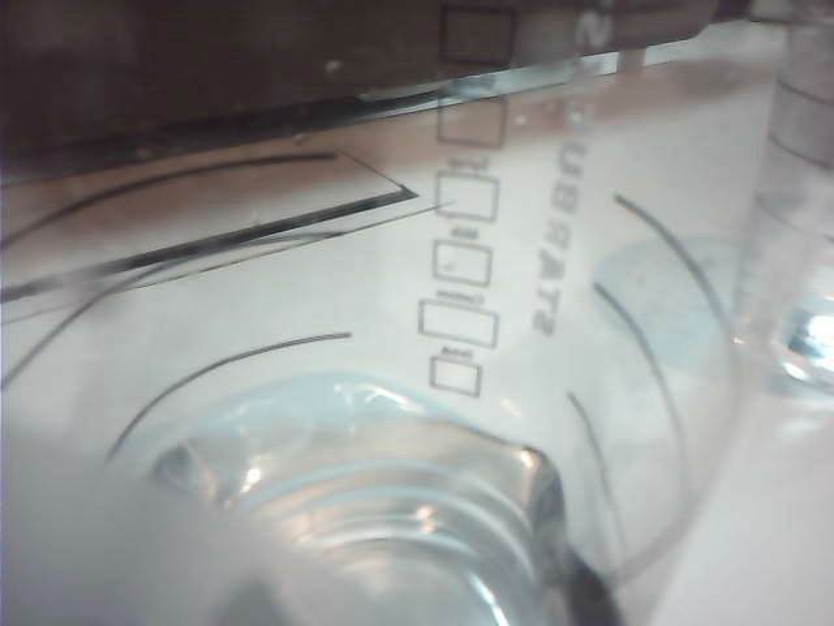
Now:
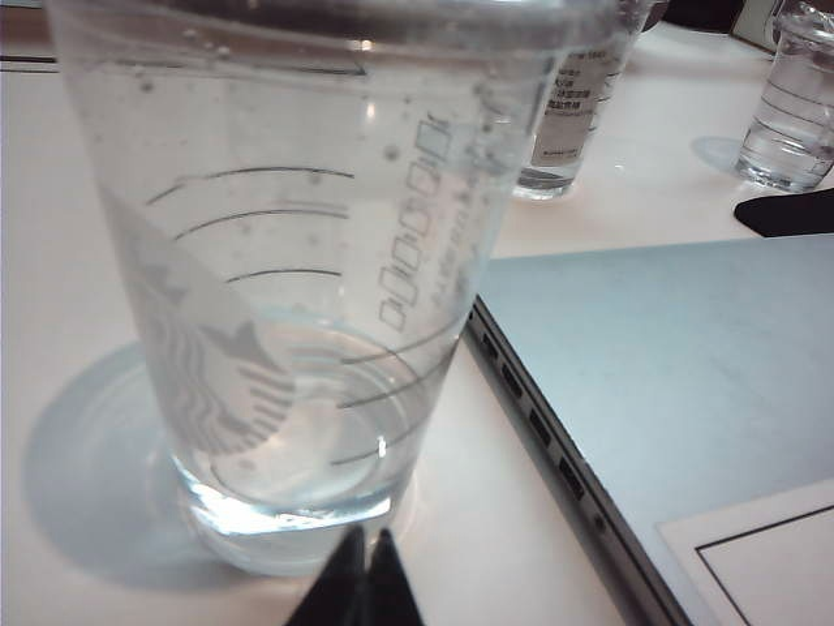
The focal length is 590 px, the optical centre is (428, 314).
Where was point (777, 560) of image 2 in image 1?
out of view
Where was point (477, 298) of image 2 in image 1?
out of view
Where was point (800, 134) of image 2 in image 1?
out of view
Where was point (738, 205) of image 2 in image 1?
out of view
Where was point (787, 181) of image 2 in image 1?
out of view
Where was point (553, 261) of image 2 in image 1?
out of view
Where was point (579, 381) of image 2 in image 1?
out of view
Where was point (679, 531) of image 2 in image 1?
out of view
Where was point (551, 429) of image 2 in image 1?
out of view
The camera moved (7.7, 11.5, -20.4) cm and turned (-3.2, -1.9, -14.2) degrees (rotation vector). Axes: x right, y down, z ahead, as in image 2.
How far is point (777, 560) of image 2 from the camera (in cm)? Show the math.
In image 1: out of view, so can't triangulate
Depth ≈ 16.5 cm
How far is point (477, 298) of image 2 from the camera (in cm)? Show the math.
In image 1: out of view, so can't triangulate
Depth ≈ 24.6 cm
